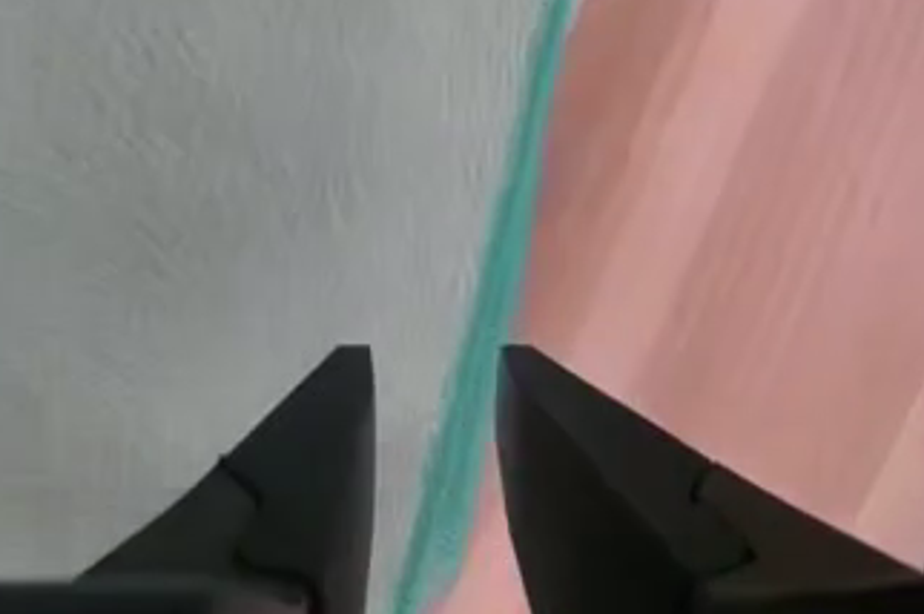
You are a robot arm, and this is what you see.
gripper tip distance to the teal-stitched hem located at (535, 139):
0.05 metres
